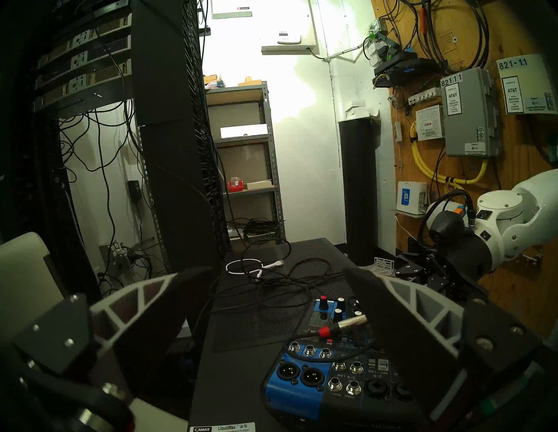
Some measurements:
What's the distance to pixel (296, 171) from the camera position? Use meters.
1.87

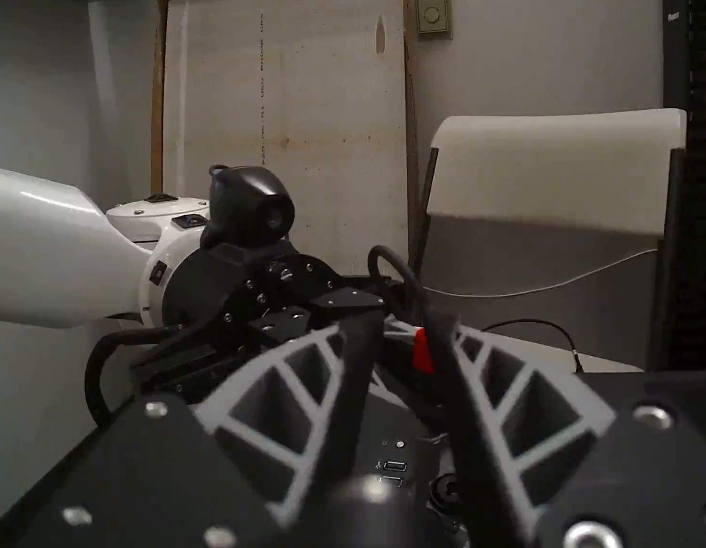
What's the distance to pixel (240, 138) from the camera position? Use meters.
1.08

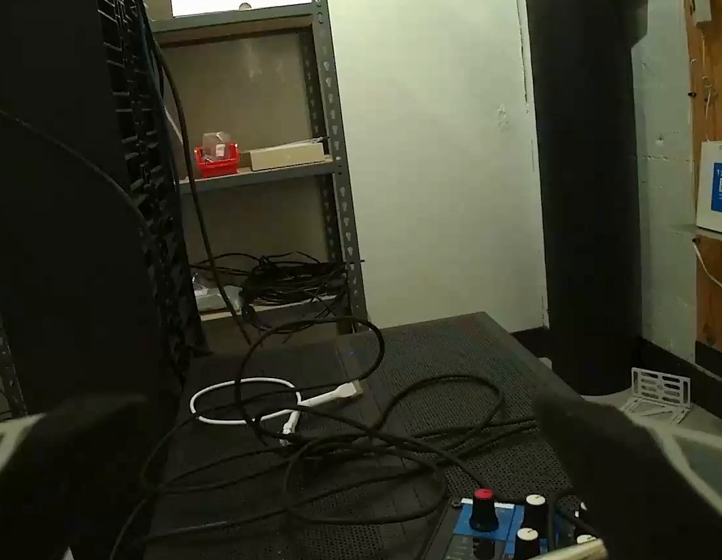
What's the distance to pixel (434, 238) from the camera position? Use meters.
1.96

